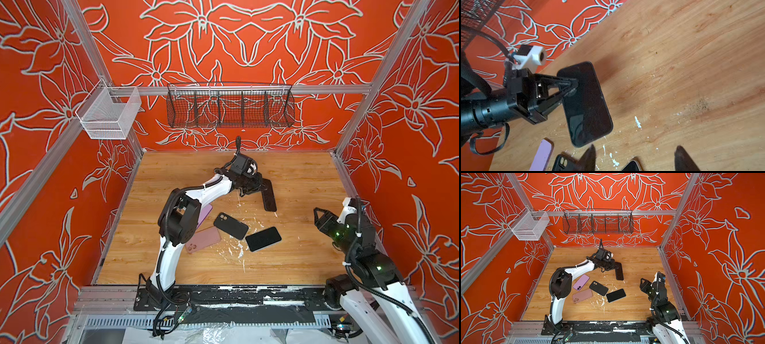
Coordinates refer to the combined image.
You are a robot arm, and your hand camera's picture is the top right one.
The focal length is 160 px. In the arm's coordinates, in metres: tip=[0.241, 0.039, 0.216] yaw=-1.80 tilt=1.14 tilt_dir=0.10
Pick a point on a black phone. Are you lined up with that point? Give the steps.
Black phone: pixel (587, 106)
Where the gripper would land if lowered vertically: (711, 164)
Gap right in the picture ≈ -0.174 m
Gap up in the picture ≈ 0.090 m
Picture right, in the arm's axes = (cos(yaw), sin(yaw)) = (cos(-1.80), sin(-1.80)) = (-0.227, -0.974)
Picture up, in the arm's axes = (-sin(yaw), cos(yaw)) = (0.974, -0.227)
Move = gap right × picture right + gap up × picture up = -0.174 × (-0.227, -0.974) + 0.090 × (0.974, -0.227) = (0.127, 0.149) m
New position = tip + move = (0.241, 0.039) + (0.127, 0.149) = (0.368, 0.188) m
Length of the move = √(0.127² + 0.149²) = 0.196 m
Lined up (within 0.02 m)? 0.196 ≥ 0.02, so no
